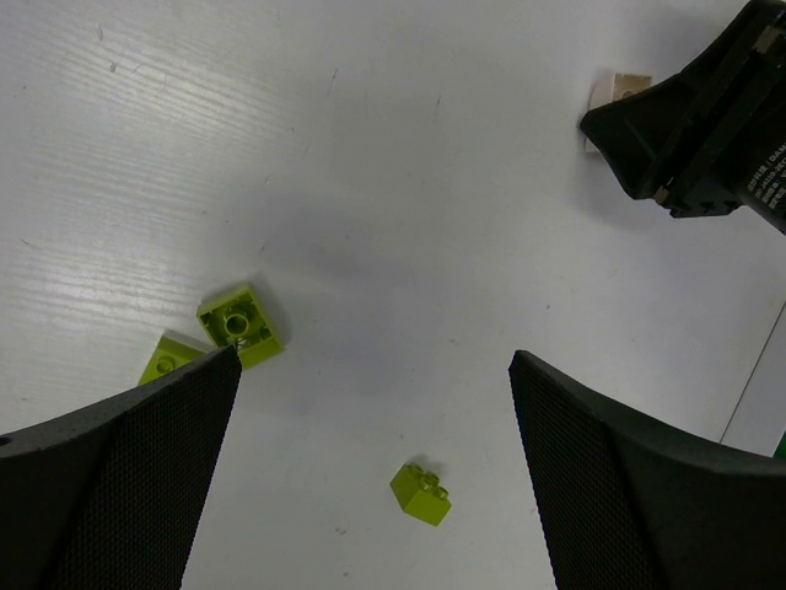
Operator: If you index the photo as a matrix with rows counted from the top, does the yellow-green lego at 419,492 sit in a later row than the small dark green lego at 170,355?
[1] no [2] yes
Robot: [2] yes
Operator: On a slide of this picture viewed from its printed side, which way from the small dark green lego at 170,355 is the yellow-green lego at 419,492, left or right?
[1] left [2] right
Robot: [2] right
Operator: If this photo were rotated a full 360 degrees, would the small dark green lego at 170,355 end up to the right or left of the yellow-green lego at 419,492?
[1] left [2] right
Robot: [1] left
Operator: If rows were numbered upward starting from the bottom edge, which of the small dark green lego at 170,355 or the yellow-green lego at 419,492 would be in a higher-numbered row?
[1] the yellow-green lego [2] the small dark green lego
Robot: [2] the small dark green lego
